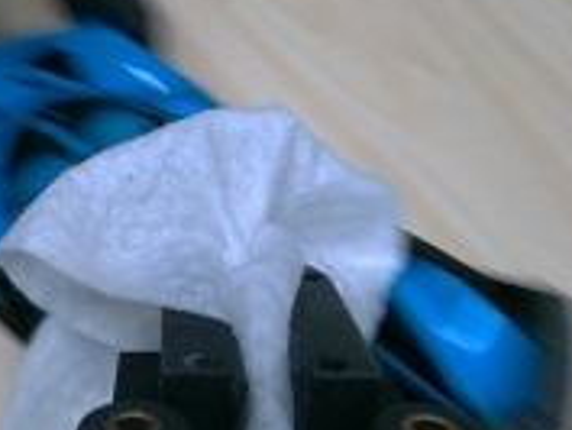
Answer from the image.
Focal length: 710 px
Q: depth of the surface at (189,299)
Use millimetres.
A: 90
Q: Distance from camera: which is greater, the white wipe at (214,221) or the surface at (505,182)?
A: surface at (505,182)
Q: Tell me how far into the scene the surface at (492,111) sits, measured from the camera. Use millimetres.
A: 208
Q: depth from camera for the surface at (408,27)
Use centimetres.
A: 22.2
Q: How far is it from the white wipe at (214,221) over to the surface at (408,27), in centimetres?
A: 14.5
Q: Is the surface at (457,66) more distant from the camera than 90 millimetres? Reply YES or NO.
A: YES
